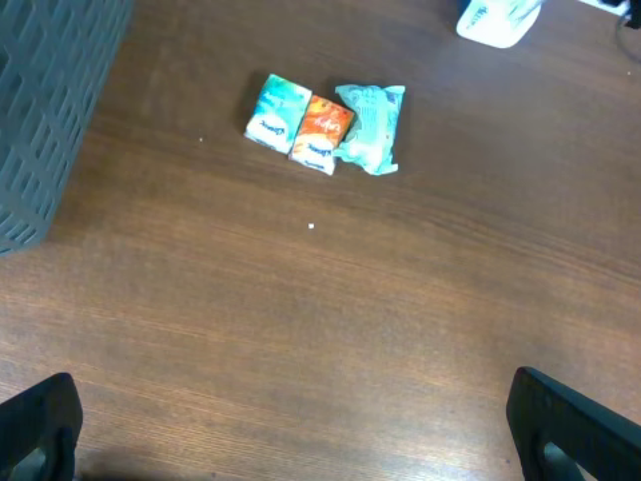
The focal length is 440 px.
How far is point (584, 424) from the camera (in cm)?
7.2
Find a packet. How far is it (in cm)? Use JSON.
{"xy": [327, 119], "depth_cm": 46.9}
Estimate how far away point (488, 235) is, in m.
0.52
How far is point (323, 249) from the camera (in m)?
0.47
